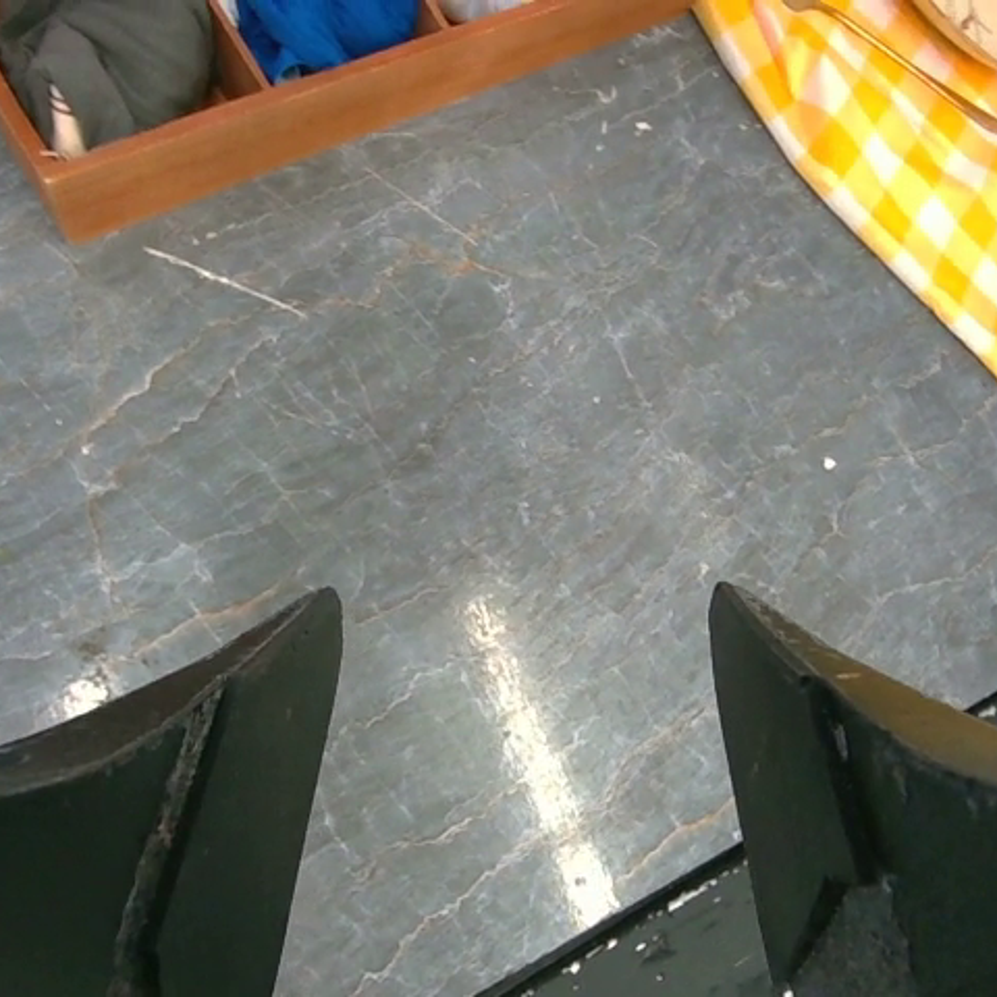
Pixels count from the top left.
Along the line the hand is pointing, how far ahead of the fingertips does the blue garment seen at (293, 36) lie? Measure in cm. Number only.
Answer: 25.8
Quick one: is the blue garment seen at (293, 36) leftward of the tool tip? (Y/N)
Answer: Y
